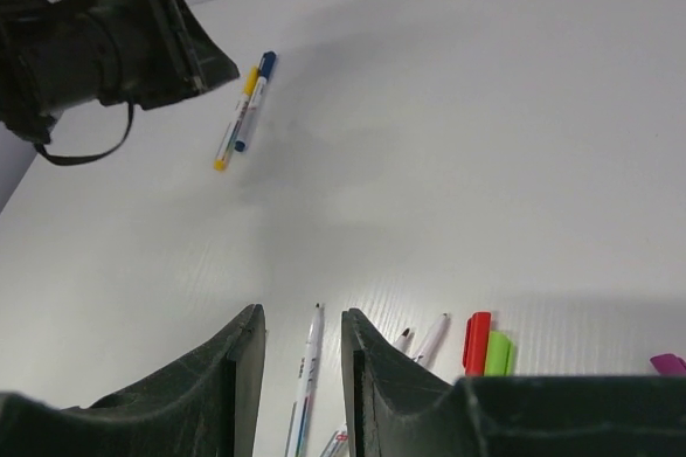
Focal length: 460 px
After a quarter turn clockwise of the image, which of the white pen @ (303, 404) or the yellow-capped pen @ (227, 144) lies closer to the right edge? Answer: the yellow-capped pen
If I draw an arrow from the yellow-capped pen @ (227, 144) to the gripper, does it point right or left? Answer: right
